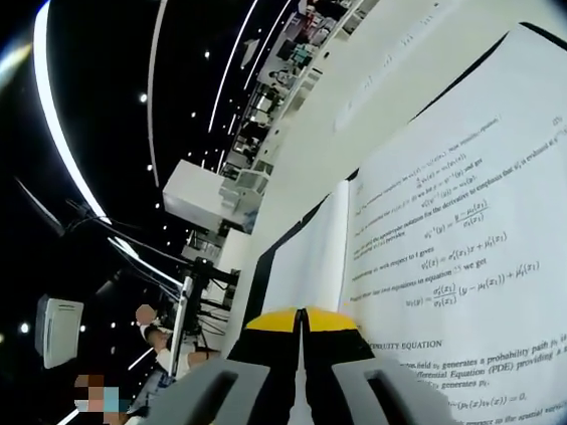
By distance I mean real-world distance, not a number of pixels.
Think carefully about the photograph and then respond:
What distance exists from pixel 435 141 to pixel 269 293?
0.817 feet

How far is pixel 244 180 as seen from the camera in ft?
10.889

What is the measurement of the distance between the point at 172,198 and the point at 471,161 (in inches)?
191.48

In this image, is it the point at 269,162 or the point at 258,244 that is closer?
the point at 258,244

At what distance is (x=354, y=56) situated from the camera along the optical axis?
356 millimetres

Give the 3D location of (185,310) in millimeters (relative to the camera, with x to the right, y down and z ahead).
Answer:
(-242, 237, 438)

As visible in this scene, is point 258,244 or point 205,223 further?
point 205,223

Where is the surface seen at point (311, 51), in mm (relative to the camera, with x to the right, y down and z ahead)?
(350, -2283, 2355)

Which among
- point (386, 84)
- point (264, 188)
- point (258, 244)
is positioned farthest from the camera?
point (264, 188)

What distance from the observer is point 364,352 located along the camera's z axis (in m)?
0.062

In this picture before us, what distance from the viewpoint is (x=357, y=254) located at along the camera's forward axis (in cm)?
11.5

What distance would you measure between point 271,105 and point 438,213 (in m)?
5.871

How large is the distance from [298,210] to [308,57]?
5717mm

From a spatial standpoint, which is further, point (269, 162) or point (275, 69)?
point (275, 69)

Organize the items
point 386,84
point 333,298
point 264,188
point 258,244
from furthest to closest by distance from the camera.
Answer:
point 264,188
point 258,244
point 386,84
point 333,298

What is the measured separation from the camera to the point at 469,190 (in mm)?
58

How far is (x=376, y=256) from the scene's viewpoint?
0.098 m

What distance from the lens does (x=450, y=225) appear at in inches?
2.48

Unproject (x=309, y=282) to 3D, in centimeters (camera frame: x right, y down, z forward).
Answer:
(2.0, 5.7, 16.3)

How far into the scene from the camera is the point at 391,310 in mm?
74

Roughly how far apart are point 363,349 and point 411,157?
9.8 centimetres

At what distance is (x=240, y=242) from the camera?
1.997 m

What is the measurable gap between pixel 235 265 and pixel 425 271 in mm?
1992
